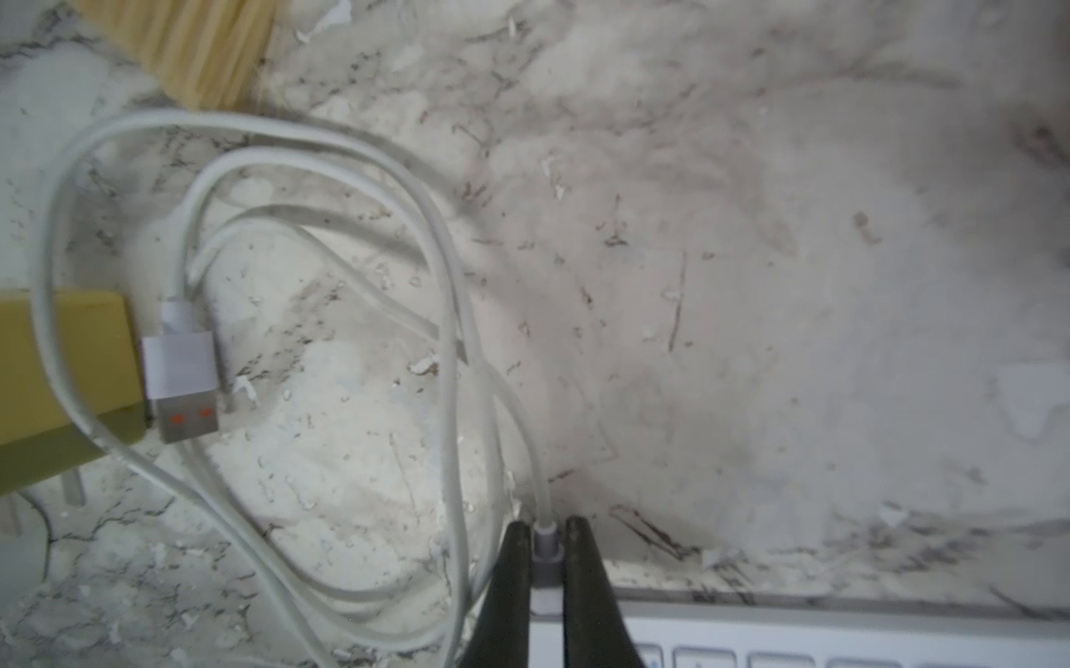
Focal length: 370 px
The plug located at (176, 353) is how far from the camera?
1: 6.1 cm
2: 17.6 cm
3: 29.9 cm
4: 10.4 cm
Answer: 4
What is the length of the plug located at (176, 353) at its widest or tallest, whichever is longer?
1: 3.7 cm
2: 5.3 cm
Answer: 1
